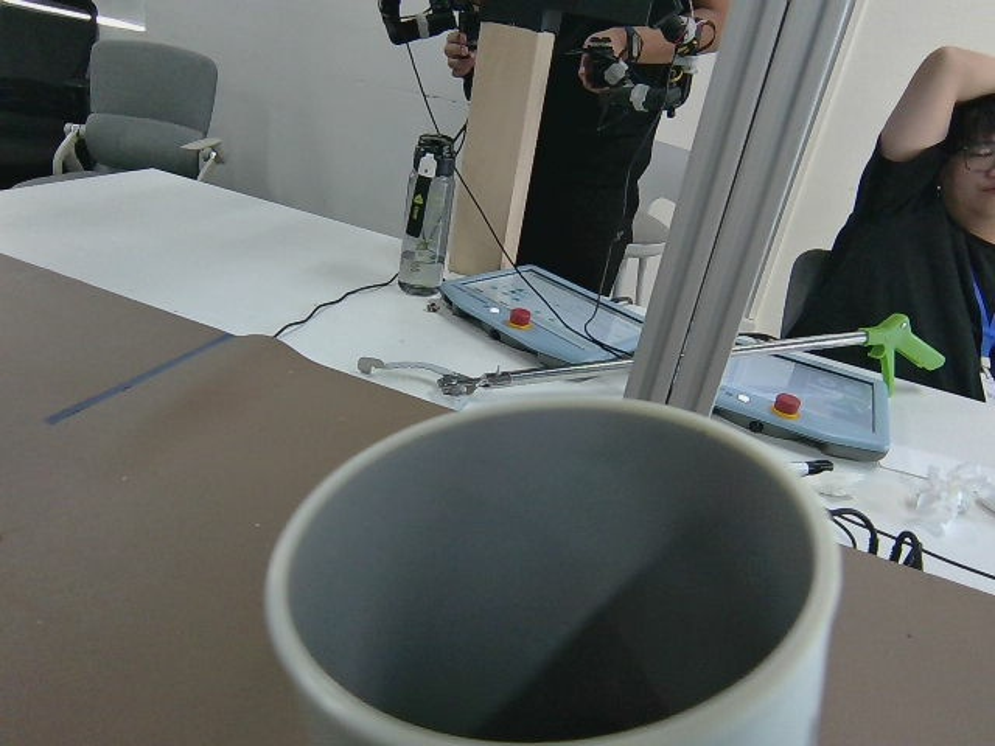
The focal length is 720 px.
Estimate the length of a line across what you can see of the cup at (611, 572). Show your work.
Real span ≈ 8.7 cm
Edges: (269, 572), (838, 572)
Span in the image = 838 - 269 = 569 px
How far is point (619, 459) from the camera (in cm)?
15.0
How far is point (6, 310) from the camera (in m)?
0.653
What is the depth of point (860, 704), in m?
0.398
